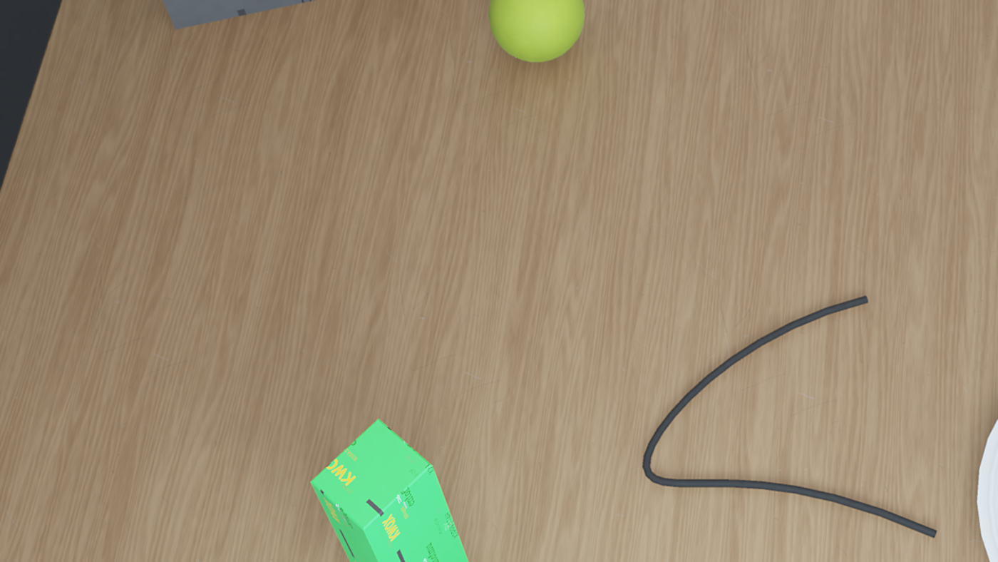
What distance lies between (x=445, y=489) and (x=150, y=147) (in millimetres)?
340

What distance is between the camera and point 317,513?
1.178 metres

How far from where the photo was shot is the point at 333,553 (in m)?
1.163

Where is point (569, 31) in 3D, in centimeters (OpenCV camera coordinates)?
(4.6, -16.4, 129.8)

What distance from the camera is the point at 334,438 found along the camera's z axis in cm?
120.3

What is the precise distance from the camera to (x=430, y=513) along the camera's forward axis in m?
1.001

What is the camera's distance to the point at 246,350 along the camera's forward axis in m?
1.245

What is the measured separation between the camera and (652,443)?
3.827ft

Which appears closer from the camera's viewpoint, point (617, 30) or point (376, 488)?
point (376, 488)

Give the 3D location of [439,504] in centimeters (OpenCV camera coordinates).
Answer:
(-3.0, 11.3, 100.3)

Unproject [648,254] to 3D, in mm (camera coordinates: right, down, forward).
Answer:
(94, -16, 1241)

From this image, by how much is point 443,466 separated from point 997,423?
0.324m

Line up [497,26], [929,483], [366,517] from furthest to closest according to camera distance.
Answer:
1. [497,26]
2. [929,483]
3. [366,517]

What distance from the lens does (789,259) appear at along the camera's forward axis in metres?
1.225

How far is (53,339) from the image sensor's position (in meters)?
1.270

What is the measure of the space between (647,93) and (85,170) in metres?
0.383

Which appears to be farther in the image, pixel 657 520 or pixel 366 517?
pixel 657 520

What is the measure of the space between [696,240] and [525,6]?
0.631ft

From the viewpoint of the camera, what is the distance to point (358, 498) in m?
0.967

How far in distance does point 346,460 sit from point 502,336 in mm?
264

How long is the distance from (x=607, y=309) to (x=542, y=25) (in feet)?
0.650

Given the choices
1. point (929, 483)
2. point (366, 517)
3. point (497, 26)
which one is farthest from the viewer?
point (497, 26)

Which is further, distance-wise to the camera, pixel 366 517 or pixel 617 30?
pixel 617 30
